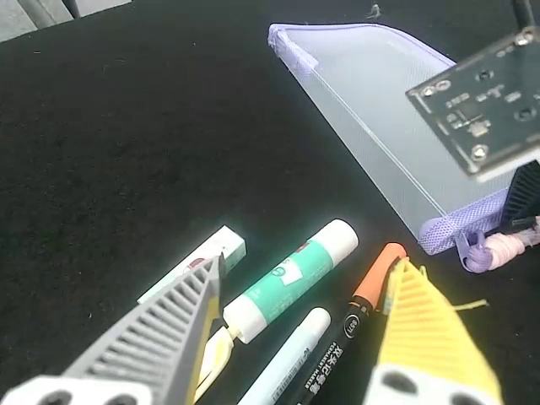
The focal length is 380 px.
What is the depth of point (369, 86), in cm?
31.0
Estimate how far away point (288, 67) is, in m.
0.335
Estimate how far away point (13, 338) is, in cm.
19.7
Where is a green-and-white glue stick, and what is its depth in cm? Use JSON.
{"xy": [291, 278], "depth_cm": 19.7}
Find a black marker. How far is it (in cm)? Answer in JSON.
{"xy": [354, 312], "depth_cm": 19.1}
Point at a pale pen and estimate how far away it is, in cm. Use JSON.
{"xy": [287, 359], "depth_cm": 17.8}
